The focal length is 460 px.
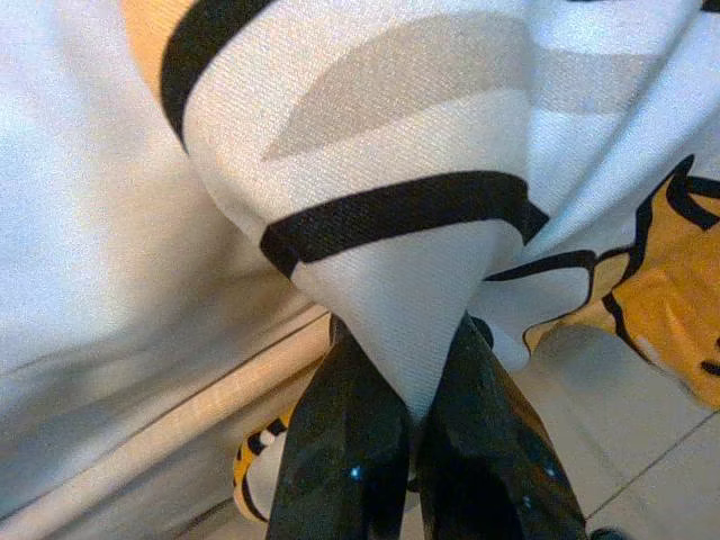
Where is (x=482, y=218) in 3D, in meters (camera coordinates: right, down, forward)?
(0.016, -0.007, 0.061)

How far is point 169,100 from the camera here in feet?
0.20

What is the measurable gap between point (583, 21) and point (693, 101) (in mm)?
33

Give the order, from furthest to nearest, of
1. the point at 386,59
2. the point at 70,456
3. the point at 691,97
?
the point at 70,456
the point at 691,97
the point at 386,59

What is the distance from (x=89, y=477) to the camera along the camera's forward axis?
0.432 feet

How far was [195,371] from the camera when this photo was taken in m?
0.12

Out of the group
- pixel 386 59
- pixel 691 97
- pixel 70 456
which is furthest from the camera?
pixel 70 456

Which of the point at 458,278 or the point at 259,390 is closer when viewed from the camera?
the point at 458,278

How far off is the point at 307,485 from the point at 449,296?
30 millimetres

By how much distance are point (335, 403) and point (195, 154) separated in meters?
0.04

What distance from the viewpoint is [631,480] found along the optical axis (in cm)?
60.8

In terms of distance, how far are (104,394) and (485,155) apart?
107 millimetres

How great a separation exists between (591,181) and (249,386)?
0.10m

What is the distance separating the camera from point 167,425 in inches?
5.01

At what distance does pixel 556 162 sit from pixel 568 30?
20mm

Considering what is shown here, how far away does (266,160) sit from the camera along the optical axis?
5.8 cm

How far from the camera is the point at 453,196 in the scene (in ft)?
0.19

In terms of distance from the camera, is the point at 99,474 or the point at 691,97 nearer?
the point at 691,97

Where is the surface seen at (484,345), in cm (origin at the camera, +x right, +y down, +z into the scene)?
(1.9, 1.1, 7.1)

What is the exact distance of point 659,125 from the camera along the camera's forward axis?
0.08 m

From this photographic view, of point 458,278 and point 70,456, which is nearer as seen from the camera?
point 458,278

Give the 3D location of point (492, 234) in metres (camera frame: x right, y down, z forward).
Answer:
(0.018, -0.005, 0.063)

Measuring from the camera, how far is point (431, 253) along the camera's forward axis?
5.9 cm
